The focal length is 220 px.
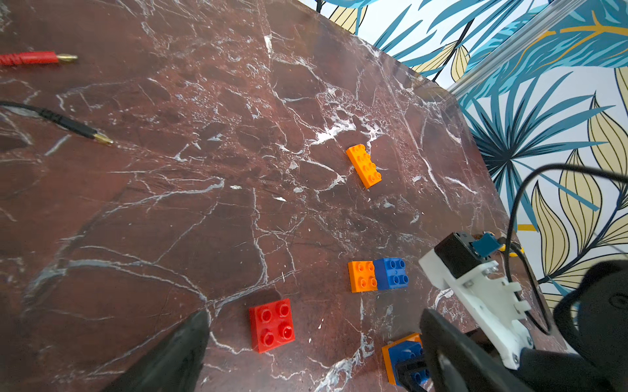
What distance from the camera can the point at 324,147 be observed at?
1.054 feet

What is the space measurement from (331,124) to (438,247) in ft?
0.743

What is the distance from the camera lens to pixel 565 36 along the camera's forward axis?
53.8cm

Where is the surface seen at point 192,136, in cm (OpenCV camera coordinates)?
(-12.5, -5.7, 22.7)

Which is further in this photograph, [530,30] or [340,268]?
[530,30]

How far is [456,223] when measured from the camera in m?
0.431

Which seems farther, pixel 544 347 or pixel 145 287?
pixel 544 347

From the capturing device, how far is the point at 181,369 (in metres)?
0.080

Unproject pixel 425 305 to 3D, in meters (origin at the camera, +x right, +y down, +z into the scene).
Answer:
(0.158, 0.144, 0.307)

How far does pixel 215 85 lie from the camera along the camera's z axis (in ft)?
0.868

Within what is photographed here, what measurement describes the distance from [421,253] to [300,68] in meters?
0.341

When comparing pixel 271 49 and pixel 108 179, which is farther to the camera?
pixel 271 49

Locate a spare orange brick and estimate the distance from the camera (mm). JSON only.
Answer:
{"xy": [363, 165], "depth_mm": 336}

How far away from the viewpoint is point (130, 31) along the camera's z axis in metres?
0.235

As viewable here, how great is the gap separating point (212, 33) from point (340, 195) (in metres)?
0.266

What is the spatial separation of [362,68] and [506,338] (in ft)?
1.552

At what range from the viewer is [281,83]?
32.5cm

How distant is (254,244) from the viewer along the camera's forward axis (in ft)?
0.717
